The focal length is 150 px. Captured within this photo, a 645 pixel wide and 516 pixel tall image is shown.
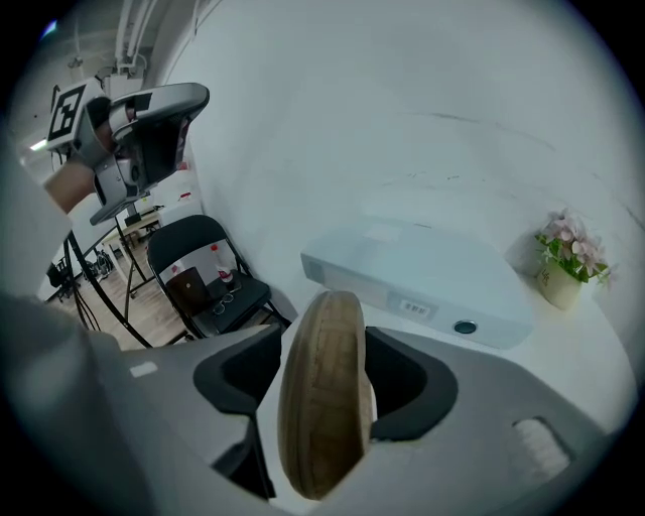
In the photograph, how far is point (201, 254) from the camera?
31.10 inches

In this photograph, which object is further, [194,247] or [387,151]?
[194,247]

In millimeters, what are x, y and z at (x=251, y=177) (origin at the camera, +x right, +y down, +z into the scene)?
(-280, -302, 532)

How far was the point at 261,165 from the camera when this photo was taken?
0.481m

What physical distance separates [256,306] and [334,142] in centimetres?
76.6

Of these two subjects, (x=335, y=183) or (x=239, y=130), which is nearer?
(x=335, y=183)

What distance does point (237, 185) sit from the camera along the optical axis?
23.40 inches

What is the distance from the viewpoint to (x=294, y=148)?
1.292ft

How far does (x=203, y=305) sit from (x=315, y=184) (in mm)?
815

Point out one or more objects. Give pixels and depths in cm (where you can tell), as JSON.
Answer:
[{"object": "little label", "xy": [415, 307]}, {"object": "chair", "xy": [217, 293], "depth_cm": 75.0}, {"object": "sticker", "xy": [187, 286], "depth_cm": 59.8}]

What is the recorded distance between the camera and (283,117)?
0.357m

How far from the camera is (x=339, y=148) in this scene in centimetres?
34.0

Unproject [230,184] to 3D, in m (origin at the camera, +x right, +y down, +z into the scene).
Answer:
(-0.434, -0.328, 0.618)

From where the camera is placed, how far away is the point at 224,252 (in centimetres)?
84.0

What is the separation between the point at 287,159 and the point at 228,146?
35.5cm

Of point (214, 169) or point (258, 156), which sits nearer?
point (258, 156)

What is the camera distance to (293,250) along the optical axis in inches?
23.43

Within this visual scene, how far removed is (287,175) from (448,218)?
466 mm
